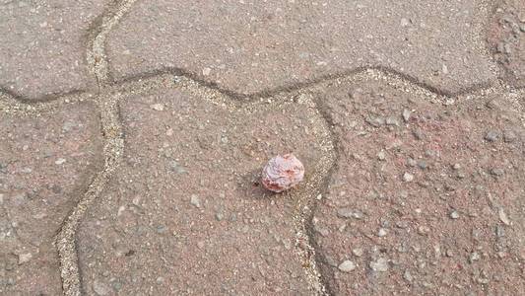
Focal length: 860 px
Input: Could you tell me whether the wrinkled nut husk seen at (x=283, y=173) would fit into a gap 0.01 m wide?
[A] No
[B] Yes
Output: A
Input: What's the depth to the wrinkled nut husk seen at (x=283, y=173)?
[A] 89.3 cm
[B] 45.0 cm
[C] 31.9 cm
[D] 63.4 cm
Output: B
